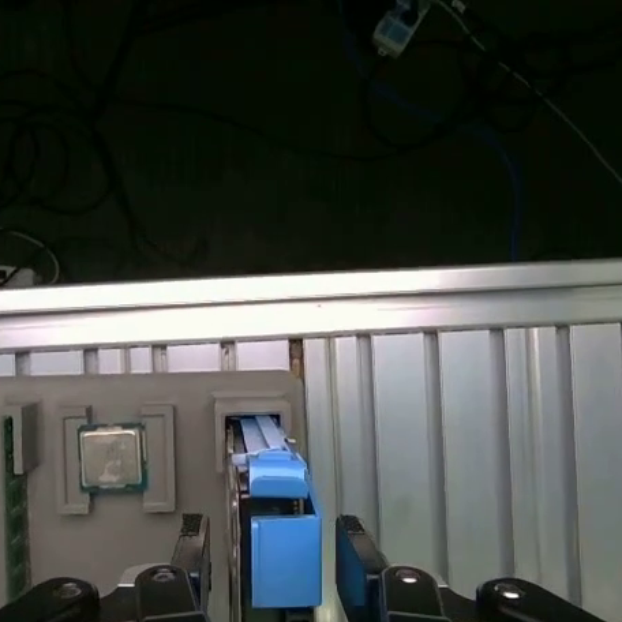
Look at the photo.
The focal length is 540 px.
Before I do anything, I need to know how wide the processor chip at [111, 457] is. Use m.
approx. 0.035 meters
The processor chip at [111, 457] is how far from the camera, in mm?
approx. 293 millimeters
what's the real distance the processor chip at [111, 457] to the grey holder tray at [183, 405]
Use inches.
approx. 1.9 inches
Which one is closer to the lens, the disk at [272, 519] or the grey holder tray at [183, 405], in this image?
the disk
